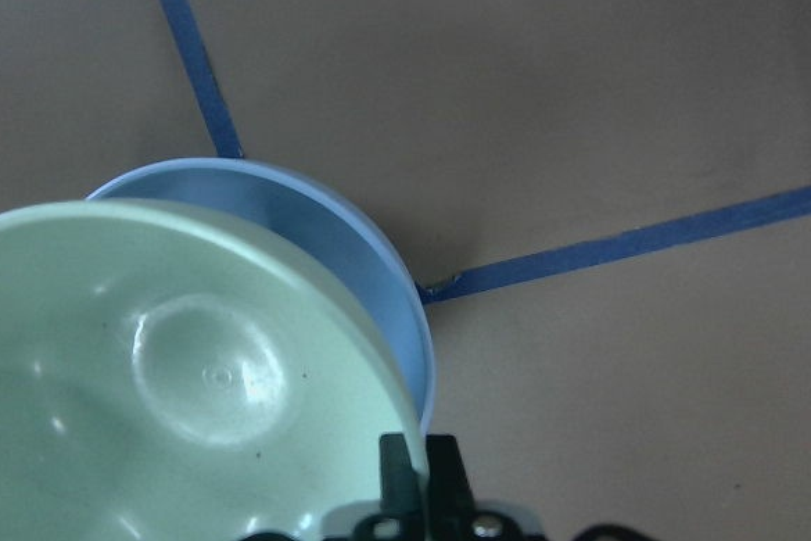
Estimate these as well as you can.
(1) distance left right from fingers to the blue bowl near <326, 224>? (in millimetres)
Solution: 27 millimetres left, approximately.
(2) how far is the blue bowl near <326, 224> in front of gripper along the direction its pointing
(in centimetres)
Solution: Approximately 7.0 centimetres.
